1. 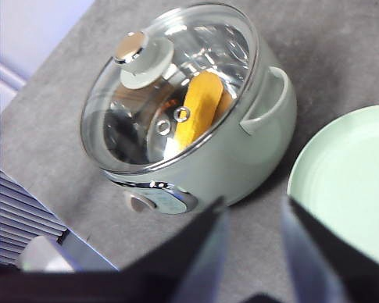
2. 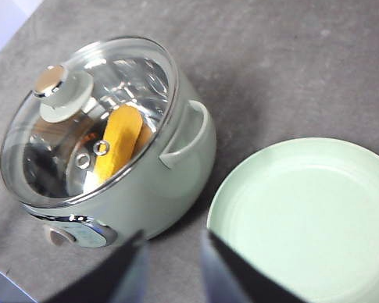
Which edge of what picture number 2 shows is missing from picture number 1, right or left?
right

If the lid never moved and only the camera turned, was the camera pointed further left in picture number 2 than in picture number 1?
no

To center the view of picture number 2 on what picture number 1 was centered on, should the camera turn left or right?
left

